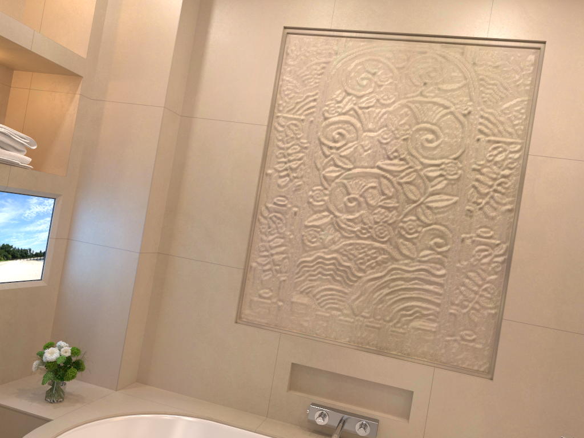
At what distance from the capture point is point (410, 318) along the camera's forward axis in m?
2.05

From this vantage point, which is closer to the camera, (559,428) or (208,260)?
(559,428)

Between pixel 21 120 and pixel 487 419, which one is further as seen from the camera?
pixel 21 120

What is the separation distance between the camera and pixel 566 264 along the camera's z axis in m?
1.89

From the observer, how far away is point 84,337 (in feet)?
7.31

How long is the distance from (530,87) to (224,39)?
4.32 feet

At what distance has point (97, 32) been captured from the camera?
2.26 metres

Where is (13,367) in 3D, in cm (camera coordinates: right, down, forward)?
(-115, 61, 208)

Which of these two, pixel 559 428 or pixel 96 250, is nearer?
pixel 559 428

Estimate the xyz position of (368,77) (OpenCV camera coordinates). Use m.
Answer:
(0.32, -0.60, 2.15)

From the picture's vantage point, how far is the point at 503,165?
1.99 metres

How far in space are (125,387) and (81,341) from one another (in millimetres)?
277

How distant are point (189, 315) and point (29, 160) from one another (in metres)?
0.92

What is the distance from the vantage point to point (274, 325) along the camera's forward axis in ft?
7.19

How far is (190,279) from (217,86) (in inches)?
34.8

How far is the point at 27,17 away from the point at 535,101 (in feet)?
7.32

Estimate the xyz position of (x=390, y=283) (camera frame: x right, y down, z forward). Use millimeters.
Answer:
(405, 267, 2083)

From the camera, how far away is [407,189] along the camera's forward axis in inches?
82.1

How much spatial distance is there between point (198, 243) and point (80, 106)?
79 centimetres

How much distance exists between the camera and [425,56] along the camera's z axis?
209cm

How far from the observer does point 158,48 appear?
222 centimetres
